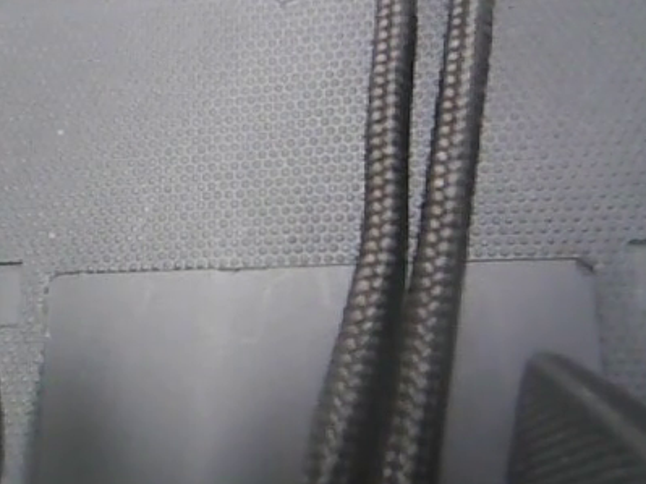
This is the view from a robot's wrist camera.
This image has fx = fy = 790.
Query: How far from the camera would you say the case at (x=76, y=125) is? Don't use digits.
Result: fifteen centimetres
Query: Given the spot at (x=640, y=471) and the spot at (x=97, y=258), return the one closer to the camera.
Result: the spot at (x=640, y=471)
Query: What depth does the camera see the spot at (x=225, y=143) at? Don't use digits.
Result: fourteen centimetres
Query: Depth reading at the spot at (x=93, y=284)? Don't use digits.
Result: fourteen centimetres
Query: What's the straight distance from the case at (x=76, y=125) over to the spot at (x=347, y=447)? Don't use digits.
Result: eight centimetres
Query: Checking: how far is the spot at (x=347, y=447) from my camera right now? Don't use digits.
Result: twelve centimetres
Query: How far is the spot at (x=29, y=402) from where the picture was taken? Don't use digits.
Result: fourteen centimetres
Query: How far would I have to move to get from the spot at (x=93, y=284) to the spot at (x=225, y=143) in a straight line? Don't use digits.
Result: three centimetres
